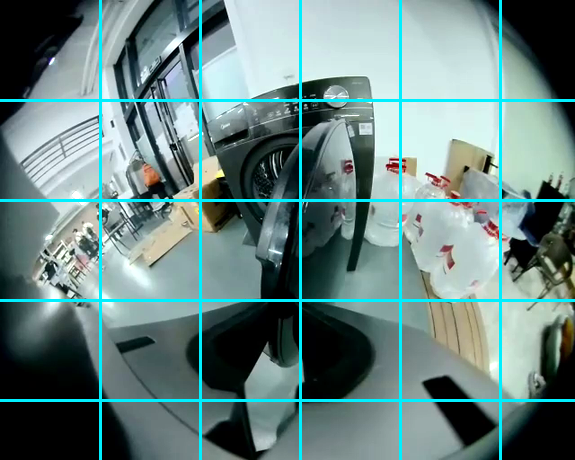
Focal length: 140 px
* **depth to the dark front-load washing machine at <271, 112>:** 32.2 cm
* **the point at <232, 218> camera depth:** 145.2 cm
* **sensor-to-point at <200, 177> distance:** 133.8 cm
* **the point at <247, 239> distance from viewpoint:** 107.9 cm
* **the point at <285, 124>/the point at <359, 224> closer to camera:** the point at <285, 124>
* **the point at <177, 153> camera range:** 170.7 cm
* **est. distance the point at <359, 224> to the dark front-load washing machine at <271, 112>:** 48.3 cm
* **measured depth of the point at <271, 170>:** 49.8 cm
